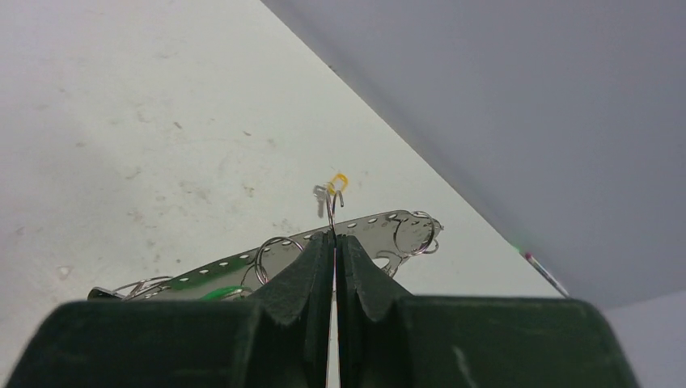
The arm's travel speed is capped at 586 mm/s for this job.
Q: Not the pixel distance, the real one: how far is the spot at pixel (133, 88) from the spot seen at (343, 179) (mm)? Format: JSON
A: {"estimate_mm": 313}
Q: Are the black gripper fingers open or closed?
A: Closed, or very nearly
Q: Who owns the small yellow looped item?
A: Can't tell from the photo
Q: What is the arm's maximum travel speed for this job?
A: 586 mm/s
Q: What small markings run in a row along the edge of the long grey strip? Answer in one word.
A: Dots
